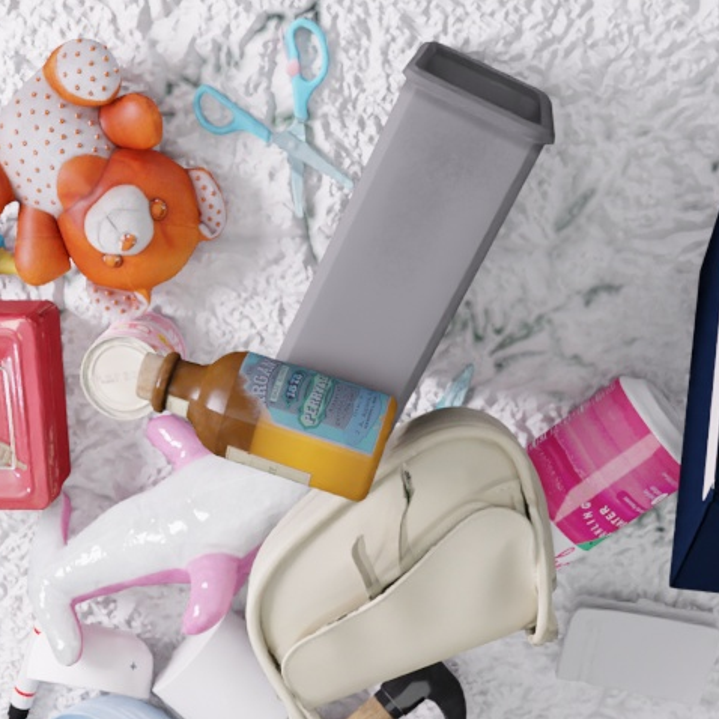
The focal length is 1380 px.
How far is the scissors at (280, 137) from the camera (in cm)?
98.3
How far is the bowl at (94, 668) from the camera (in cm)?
114.2
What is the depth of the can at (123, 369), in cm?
104.1
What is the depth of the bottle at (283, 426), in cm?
84.7
